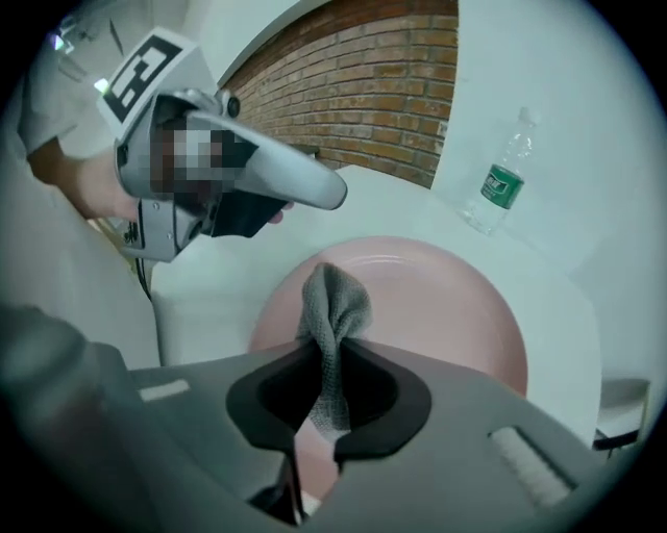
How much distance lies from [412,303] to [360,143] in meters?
0.678

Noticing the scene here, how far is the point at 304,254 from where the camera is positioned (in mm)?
219

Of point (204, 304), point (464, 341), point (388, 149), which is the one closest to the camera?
point (464, 341)

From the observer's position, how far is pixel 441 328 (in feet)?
0.452

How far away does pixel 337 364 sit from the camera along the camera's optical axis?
0.307 ft

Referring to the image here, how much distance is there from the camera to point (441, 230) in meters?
0.234

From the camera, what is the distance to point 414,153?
0.438 m

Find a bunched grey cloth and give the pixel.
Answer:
(334, 302)

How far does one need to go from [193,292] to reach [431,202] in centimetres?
46.8

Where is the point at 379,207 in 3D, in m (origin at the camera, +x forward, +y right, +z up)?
(0.282, 0.085, 0.110)

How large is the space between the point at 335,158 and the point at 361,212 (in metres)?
0.614

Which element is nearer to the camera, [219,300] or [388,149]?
[219,300]

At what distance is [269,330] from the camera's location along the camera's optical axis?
13.6 centimetres

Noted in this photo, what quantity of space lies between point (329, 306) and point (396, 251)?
103mm

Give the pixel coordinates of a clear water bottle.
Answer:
[500, 182]

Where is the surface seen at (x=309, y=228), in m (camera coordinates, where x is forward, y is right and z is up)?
(0.251, -0.042, 0.061)

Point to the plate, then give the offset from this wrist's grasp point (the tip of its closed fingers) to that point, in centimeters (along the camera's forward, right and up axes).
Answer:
(448, 302), offset (3.8, 12.8, 1.4)

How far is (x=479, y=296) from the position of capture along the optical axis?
0.421 ft

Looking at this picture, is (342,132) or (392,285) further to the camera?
(342,132)

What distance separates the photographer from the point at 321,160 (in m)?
0.772
